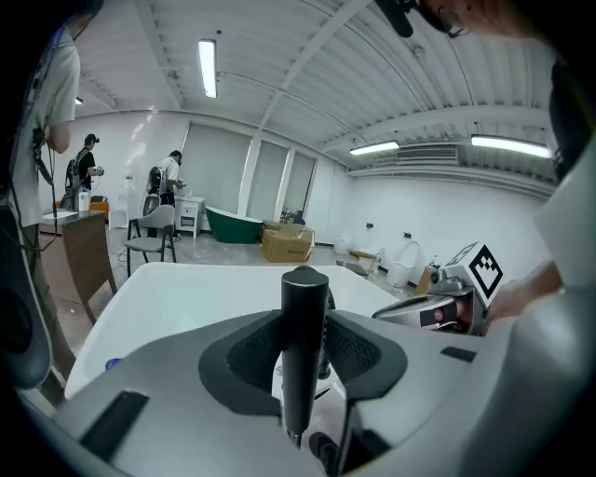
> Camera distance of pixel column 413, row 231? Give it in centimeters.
Looks like 279.4 cm.
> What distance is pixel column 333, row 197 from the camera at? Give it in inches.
Depth: 168.1 in.
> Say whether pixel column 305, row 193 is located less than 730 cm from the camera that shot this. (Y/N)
Y
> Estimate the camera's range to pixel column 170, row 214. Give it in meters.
About 1.152 m from the camera.
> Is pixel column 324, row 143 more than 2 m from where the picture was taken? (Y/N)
Y
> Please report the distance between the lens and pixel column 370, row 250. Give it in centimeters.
Estimated at 332.9 cm.
